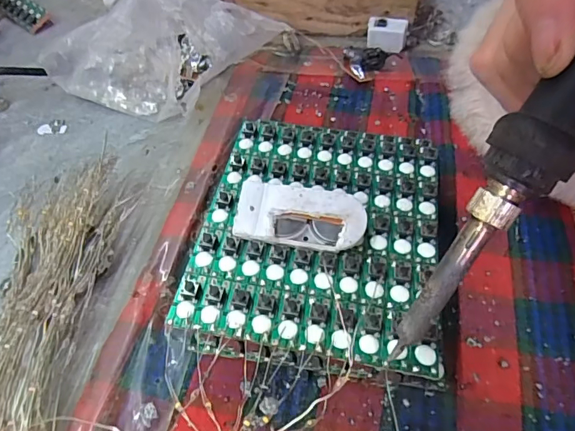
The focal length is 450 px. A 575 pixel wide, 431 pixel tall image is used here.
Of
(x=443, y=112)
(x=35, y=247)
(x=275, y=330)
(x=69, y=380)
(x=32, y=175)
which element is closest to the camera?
(x=275, y=330)

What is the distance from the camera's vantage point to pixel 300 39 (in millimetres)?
321

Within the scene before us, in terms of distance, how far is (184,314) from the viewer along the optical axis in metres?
0.161

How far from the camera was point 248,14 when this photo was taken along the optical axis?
267mm

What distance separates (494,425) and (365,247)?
8.0 centimetres

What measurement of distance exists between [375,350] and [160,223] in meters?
0.127

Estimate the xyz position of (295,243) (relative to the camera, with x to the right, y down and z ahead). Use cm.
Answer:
(0.3, 1.1, 17.6)

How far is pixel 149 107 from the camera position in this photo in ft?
0.925

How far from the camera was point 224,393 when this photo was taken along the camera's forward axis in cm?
17.3

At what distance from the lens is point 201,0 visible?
0.863 ft

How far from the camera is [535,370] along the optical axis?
17.7 cm

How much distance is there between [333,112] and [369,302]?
14.8 cm

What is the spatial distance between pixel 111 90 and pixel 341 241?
19.6 cm

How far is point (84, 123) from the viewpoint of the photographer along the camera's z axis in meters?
0.278

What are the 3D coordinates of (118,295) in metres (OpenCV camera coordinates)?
(-0.076, 0.036, 0.202)

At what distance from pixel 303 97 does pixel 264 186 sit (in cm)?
12.4

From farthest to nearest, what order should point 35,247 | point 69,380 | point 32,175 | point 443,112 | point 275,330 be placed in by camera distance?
point 443,112, point 32,175, point 35,247, point 69,380, point 275,330

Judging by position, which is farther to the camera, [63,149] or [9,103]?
[9,103]

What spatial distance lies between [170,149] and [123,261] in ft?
0.254

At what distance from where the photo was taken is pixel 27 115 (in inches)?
11.11

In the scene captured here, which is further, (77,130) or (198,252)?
(77,130)

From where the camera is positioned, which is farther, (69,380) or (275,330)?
(69,380)

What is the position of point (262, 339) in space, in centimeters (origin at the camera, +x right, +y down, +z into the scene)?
(-0.9, 4.3, 15.6)
